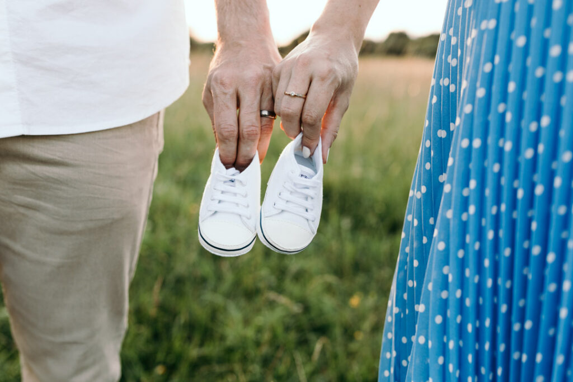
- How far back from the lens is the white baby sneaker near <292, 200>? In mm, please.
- approximately 764 millimetres
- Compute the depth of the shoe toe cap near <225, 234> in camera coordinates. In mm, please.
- approximately 754 millimetres
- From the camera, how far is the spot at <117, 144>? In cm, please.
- approximately 75.5 centimetres
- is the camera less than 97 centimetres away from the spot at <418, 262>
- yes
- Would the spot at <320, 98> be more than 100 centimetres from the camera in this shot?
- no
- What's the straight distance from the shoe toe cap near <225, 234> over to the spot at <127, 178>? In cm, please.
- approximately 11.6 centimetres
